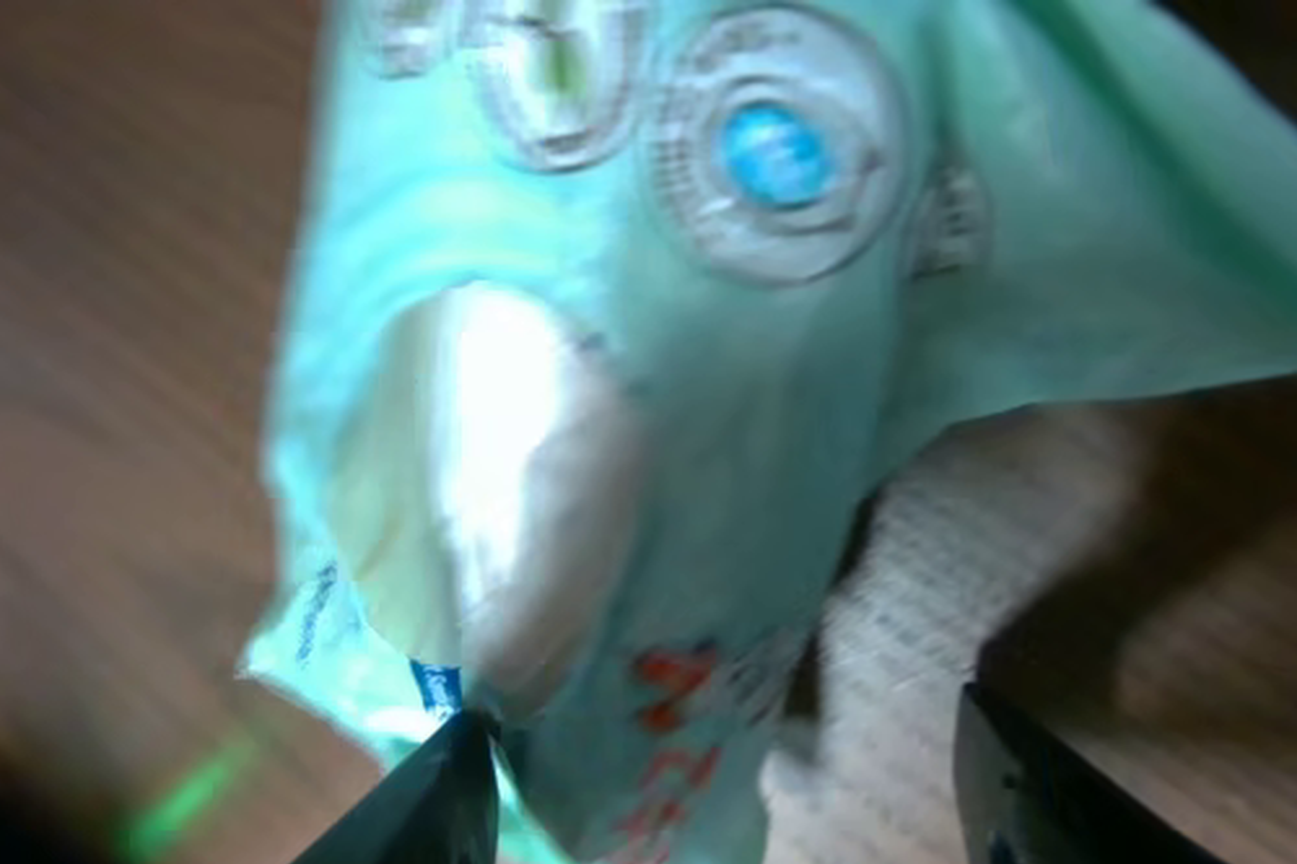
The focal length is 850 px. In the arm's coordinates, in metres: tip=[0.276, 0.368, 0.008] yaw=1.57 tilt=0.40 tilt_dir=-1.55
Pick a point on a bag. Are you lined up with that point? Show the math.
Bag: pixel (725, 237)
Spot straight below the gripper: (757, 676)
Error right in the picture ~ 0.004 m
Error up in the picture ~ 0.060 m
Picture right, in the arm's axes = (cos(yaw), sin(yaw)) = (cos(1.57), sin(1.57)) = (0.001, 1.000)
Picture up, in the arm's axes = (-sin(yaw), cos(yaw)) = (-1.000, 0.001)
Move = error right * picture right + error up * picture up = 0.004 * (0.001, 1.000) + 0.060 * (-1.000, 0.001) = (-0.060, 0.004) m
New position = tip + move = (0.276, 0.368) + (-0.060, 0.004) = (0.216, 0.372) m
Distance to move = sqrt((-0.060)**2 + 0.004**2) = 0.060 m
Lined up (within 0.02 m)? 0.060 >= 0.02, so no
